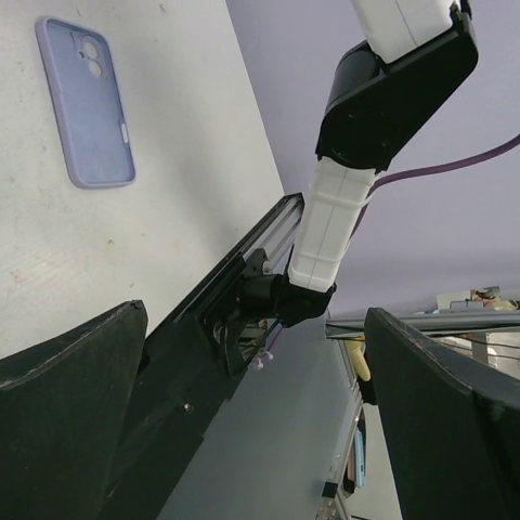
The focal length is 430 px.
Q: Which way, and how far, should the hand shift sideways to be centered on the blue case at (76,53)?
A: It's 0.181 meters to the left.
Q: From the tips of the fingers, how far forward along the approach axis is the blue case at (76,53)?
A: Still 0.323 meters.
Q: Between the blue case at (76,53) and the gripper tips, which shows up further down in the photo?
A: The gripper tips are further down in the photo.
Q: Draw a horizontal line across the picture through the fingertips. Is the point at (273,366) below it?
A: Yes.
